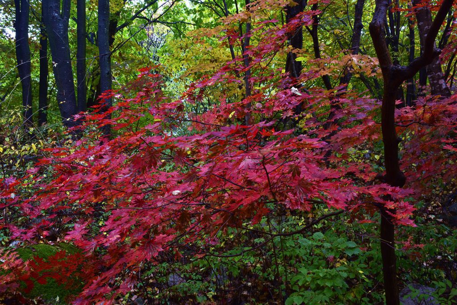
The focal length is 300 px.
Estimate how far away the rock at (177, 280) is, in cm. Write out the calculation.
Opposite edges: (167, 281), (185, 281)
True span ≈ 25.6 cm
Span in pixels = 185 - 167 = 18 px
Depth = focal length × true span / span in pixels = 300 × 25.6 / 18 = 426.7 cm
